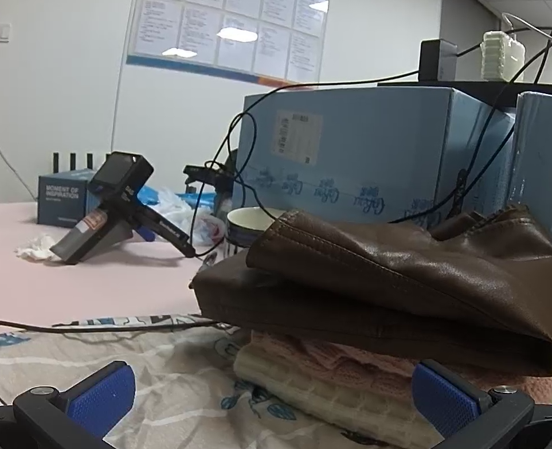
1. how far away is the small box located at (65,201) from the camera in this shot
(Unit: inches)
28.6 inches.
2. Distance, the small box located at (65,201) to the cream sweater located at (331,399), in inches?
25.6 inches.
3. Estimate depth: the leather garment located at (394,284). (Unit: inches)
8.7 inches.
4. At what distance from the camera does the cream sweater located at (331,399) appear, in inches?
10.4 inches.
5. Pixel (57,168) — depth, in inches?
68.6 inches.
